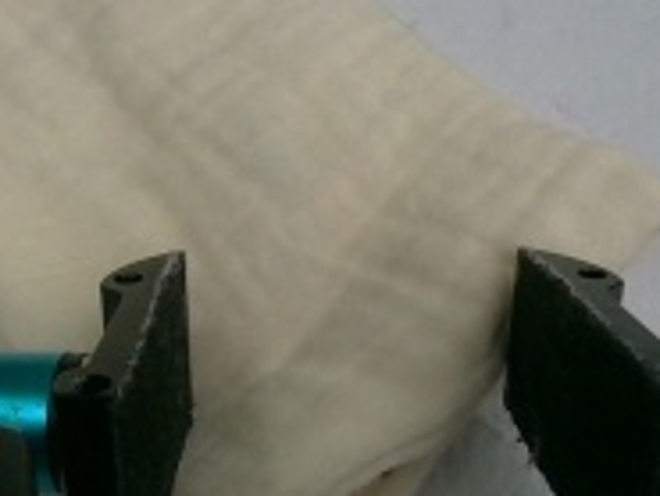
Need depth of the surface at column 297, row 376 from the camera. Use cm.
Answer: 10
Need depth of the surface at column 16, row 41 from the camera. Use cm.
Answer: 13
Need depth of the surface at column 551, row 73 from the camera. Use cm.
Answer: 14
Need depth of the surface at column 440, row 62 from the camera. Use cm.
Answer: 13
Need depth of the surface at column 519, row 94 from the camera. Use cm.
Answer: 14
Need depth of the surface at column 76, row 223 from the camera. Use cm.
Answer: 11
